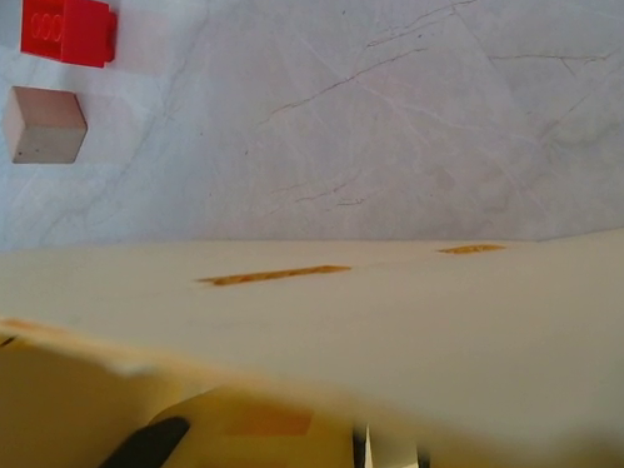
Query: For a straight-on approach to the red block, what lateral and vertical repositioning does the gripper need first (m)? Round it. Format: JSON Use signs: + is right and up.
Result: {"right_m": -0.15, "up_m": 0.03}
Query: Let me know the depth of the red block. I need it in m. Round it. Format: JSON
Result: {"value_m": 0.23}
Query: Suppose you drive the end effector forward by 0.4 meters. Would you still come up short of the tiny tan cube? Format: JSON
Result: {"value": false}
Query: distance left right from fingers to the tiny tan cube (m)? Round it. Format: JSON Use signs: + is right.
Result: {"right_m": -0.18}
